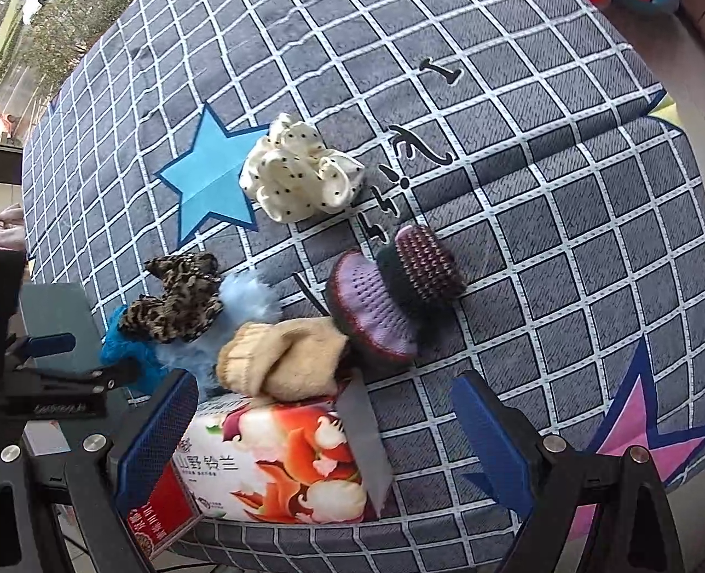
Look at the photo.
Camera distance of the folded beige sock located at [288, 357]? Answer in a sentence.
Its depth is about 17.6 cm.
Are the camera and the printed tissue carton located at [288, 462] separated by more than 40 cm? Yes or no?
no
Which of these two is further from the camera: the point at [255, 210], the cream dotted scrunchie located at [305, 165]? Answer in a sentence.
That's the point at [255, 210].
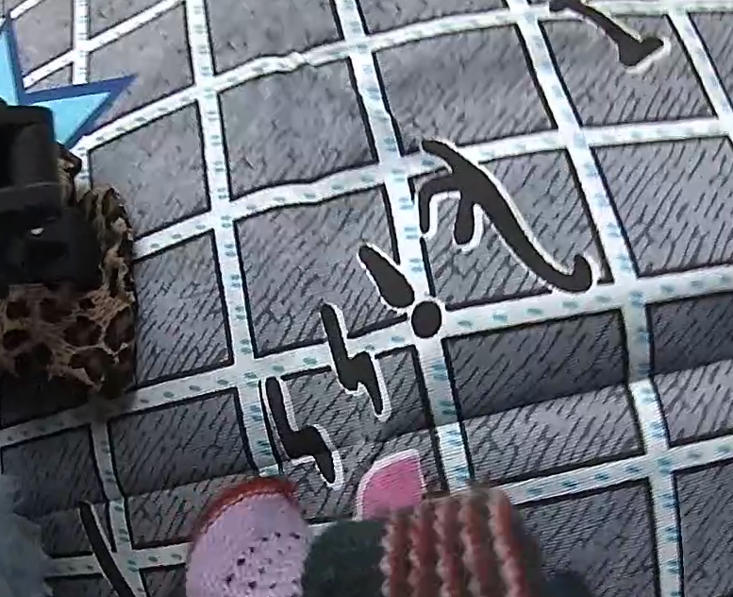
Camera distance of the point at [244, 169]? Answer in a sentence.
Its depth is about 13.8 cm.
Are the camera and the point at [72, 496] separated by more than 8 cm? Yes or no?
yes
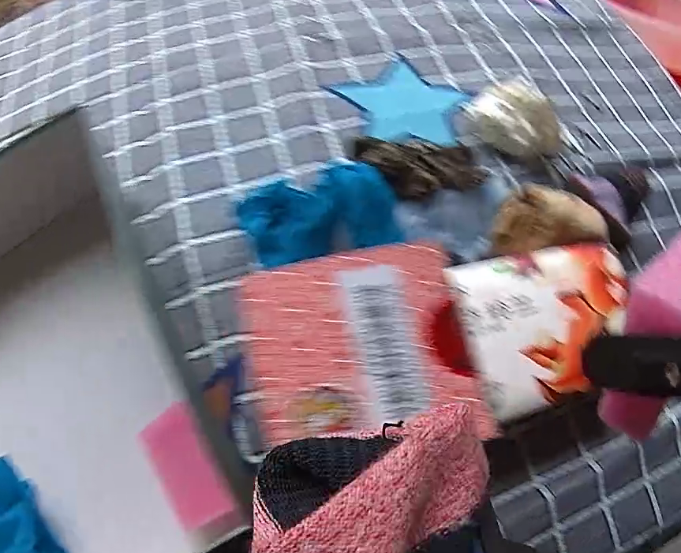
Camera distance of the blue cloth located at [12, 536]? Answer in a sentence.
Its depth is about 20.9 cm.
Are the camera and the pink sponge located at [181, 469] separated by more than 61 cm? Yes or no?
no
